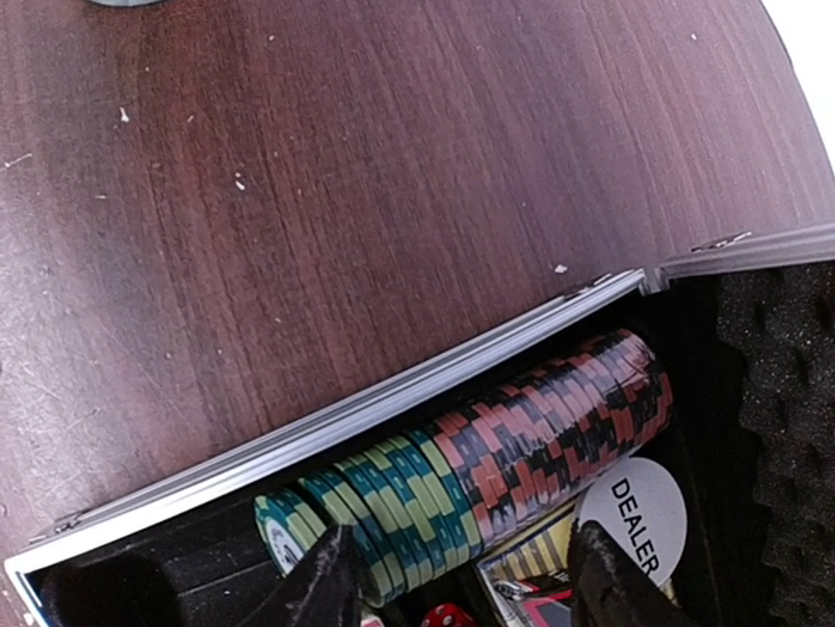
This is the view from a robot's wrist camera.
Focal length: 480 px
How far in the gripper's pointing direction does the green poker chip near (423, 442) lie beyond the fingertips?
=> 25 millimetres
